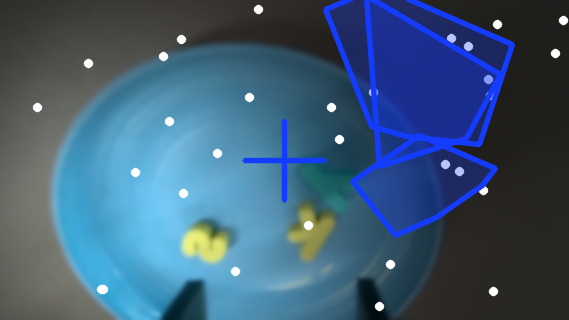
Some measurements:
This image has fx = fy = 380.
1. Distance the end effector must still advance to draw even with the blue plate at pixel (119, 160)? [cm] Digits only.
3.1
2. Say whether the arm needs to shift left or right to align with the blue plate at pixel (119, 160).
left
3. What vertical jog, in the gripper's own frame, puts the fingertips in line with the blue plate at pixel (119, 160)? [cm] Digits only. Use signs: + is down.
-5.6
